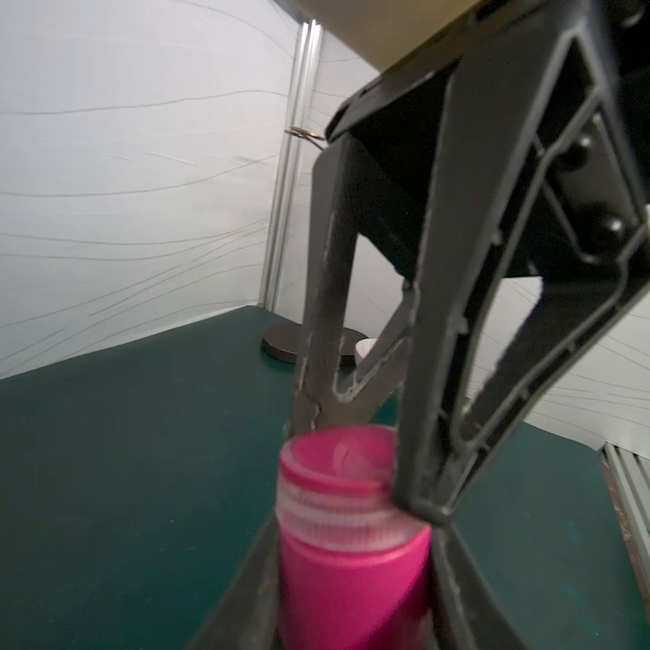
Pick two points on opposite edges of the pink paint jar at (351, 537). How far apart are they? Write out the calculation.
Actual span: about 3.2 cm
Endpoints: (280, 537), (431, 537)
Span in the image = 431 - 280 = 151 px
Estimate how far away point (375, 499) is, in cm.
7.0
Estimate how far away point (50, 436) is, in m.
0.369
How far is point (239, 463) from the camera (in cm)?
39.7
